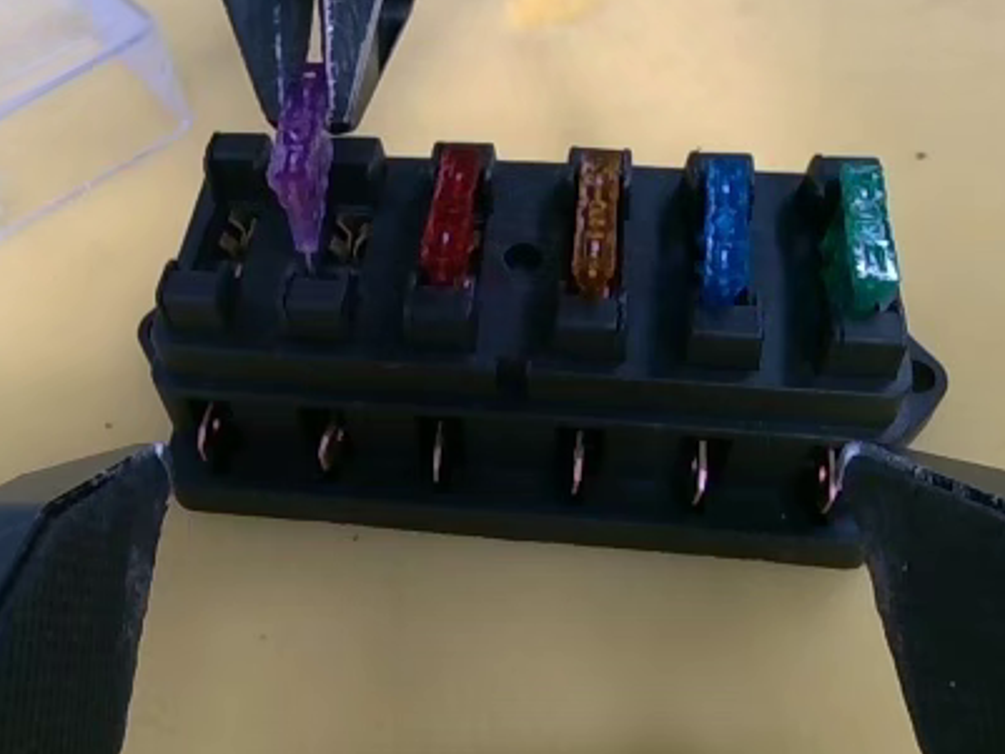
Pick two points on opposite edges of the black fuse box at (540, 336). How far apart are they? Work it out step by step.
Actual span ≈ 10.7 cm
Opposite edges: (156, 303), (942, 372)
Span in the image = sqrt((942 - 156)^2 + (372 - 303)^2) = 789 px
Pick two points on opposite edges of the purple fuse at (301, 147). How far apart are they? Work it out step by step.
Actual span ≈ 1.9 cm
Opposite edges: (290, 226), (314, 65)
Span in the image = sqrt((314 - 290)^2 + (226 - 65)^2) = 163 px
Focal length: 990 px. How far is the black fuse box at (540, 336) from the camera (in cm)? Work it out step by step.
Distance = focal length * actual span / span in the image = 990 * 10.7 / 789 = 13.4 cm
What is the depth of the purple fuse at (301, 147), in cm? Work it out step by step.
Distance = focal length * actual span / span in the image = 990 * 1.9 / 163 = 11.5 cm
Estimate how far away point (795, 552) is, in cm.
12.7
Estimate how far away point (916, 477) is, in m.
0.09
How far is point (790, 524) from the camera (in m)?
0.13
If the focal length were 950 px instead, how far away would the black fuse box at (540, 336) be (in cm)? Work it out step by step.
Distance = focal length * actual span / span in the image = 950 * 10.7 / 789 = 12.9 cm
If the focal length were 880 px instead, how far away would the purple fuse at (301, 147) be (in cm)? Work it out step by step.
Distance = focal length * actual span / span in the image = 880 * 1.9 / 163 = 10.3 cm
